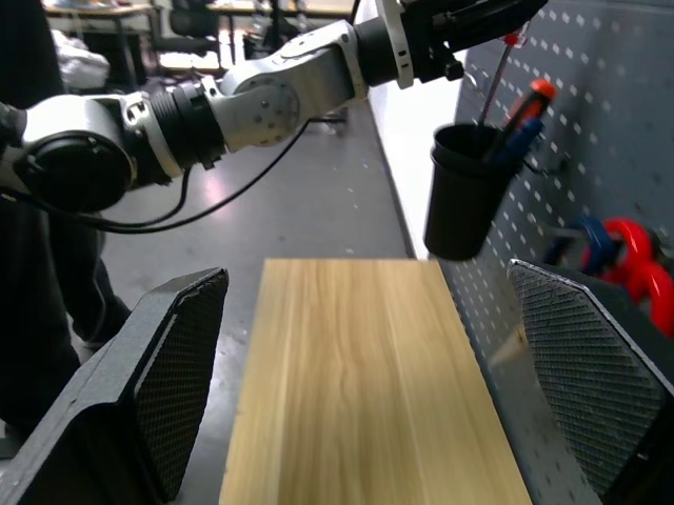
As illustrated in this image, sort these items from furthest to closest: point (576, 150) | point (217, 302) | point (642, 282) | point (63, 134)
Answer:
point (576, 150), point (63, 134), point (642, 282), point (217, 302)

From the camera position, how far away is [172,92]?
0.960 feet

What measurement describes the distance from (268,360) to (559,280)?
459 millimetres

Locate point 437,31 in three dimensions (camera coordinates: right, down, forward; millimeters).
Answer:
(72, -150, 278)

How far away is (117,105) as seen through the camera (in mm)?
289

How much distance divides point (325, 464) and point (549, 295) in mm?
371

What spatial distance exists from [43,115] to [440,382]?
1.478ft

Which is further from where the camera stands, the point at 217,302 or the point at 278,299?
the point at 278,299

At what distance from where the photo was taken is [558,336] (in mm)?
84

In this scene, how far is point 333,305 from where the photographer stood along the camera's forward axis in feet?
1.94

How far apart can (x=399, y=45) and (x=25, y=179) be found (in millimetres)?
263

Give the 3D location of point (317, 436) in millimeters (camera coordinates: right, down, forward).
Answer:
(-15, 191, 421)

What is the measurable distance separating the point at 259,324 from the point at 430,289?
0.848 ft

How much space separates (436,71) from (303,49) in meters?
0.10

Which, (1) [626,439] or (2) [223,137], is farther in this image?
(2) [223,137]

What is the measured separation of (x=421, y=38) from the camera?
0.28 metres

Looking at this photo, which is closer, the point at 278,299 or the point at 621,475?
the point at 621,475

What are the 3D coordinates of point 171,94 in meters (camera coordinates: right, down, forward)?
(-0.114, -0.112, 0.291)

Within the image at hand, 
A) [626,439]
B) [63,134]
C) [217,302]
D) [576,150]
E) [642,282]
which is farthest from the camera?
[576,150]

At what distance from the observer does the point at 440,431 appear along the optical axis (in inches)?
16.68

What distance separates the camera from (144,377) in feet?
0.20

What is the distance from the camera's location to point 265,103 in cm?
29.6

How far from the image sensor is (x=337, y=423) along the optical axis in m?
0.43
